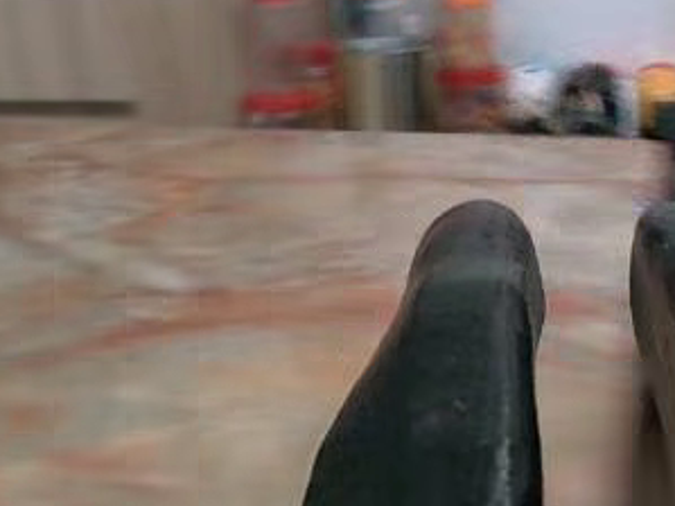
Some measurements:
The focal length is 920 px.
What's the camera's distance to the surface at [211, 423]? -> Roughly 412 mm from the viewpoint.
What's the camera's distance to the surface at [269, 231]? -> Roughly 646 mm from the viewpoint.
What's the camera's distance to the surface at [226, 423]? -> Roughly 410 mm from the viewpoint.
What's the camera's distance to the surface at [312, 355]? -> Roughly 462 mm from the viewpoint.
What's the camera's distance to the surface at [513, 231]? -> Roughly 88 mm from the viewpoint.
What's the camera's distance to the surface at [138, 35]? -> Roughly 1110 mm from the viewpoint.
